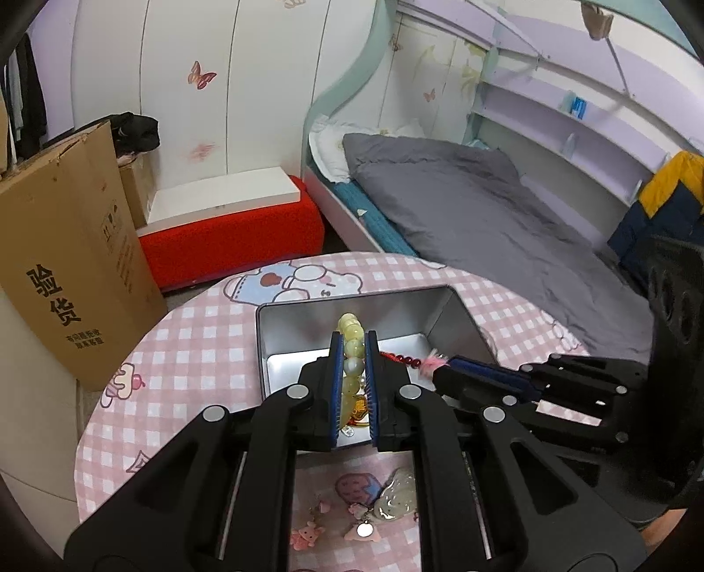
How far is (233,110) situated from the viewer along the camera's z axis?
94.2 centimetres

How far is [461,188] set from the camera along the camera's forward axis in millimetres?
1024

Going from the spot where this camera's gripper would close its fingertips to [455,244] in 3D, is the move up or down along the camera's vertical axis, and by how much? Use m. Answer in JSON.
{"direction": "up", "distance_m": 0.113}

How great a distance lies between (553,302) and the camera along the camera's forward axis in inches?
24.83

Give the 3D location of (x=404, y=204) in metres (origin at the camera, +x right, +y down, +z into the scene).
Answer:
(0.166, -0.222, 0.870)

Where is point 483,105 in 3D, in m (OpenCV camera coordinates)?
(0.878, -1.127, 1.440)

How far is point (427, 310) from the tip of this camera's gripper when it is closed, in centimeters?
10.2

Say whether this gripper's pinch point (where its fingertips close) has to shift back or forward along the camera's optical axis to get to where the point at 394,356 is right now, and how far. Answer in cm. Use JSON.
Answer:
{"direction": "forward", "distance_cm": 8.3}

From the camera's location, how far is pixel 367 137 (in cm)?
108.3

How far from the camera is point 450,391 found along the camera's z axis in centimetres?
12.8

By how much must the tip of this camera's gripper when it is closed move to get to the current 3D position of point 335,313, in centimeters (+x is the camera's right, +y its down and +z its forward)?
(-1.2, -0.6, 5.3)

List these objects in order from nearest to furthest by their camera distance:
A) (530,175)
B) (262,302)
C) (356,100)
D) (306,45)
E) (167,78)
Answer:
(262,302), (167,78), (306,45), (356,100), (530,175)

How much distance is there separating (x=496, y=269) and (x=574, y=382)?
0.658 meters

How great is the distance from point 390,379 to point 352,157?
1.100m

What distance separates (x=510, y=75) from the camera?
1173 mm

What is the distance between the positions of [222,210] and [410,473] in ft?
3.348

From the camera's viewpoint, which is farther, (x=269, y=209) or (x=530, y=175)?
(x=530, y=175)

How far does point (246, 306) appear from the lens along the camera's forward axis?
0.235 metres

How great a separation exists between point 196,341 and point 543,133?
1759mm

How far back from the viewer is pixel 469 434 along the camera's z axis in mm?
63

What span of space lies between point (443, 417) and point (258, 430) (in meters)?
0.051

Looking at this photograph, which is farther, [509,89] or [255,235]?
[509,89]

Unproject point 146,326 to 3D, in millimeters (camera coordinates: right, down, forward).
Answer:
(-644, 171, 650)

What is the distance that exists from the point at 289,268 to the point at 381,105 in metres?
1.320

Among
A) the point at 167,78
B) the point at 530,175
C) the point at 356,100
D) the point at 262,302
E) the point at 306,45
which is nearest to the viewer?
the point at 262,302

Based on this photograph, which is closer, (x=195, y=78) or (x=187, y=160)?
(x=195, y=78)

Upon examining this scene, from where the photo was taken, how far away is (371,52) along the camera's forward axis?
98.3 centimetres
